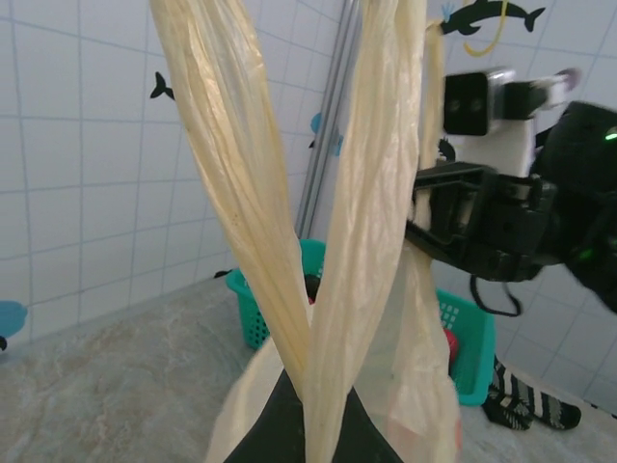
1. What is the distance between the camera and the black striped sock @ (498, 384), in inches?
~22.1 inches
